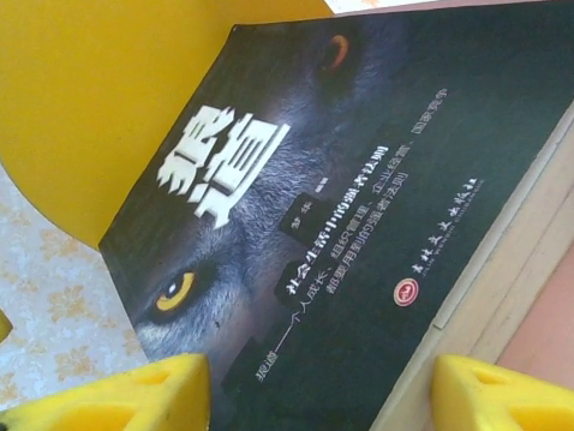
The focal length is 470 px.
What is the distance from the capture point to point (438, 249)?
9.9 cm

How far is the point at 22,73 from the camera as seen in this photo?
0.226 meters

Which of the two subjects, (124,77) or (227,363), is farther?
(124,77)

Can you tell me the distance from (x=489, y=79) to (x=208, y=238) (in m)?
0.110

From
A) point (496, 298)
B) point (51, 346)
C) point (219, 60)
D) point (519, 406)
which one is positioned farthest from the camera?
point (51, 346)

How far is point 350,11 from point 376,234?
2.003ft

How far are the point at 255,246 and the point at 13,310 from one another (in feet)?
2.032

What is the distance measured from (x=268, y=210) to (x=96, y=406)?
3.56 inches

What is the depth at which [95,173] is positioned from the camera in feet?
0.830

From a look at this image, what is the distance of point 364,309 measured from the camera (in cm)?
10.6

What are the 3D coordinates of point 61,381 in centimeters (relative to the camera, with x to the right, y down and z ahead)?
(-32.3, 23.8, 70.5)

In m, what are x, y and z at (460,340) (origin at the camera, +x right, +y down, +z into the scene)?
(0.036, 0.026, 0.096)

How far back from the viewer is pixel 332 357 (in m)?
0.105

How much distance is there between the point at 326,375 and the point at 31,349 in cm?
68.8

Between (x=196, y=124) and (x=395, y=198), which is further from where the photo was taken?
(x=196, y=124)

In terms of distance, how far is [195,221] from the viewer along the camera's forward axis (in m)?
0.190

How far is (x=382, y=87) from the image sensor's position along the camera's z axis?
0.143 meters

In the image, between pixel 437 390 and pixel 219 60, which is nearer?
pixel 437 390

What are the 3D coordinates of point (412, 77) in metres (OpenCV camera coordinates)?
(0.037, -0.041, 0.135)

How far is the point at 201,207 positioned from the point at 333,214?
7.8cm

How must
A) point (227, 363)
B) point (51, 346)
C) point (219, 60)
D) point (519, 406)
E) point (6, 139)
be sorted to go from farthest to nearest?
point (51, 346) → point (219, 60) → point (6, 139) → point (227, 363) → point (519, 406)

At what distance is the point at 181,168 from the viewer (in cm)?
22.7

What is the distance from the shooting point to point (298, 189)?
5.87 inches
